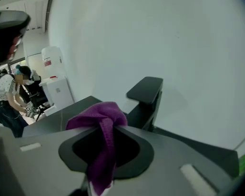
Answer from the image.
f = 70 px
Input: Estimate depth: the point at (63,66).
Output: Estimated at 770mm.
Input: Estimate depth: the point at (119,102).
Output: Estimated at 332mm.
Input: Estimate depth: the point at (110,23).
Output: Estimated at 165mm.
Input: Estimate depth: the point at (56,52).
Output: Estimated at 618mm.
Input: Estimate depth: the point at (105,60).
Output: Estimated at 263mm.
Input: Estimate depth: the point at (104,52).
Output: Estimated at 244mm.
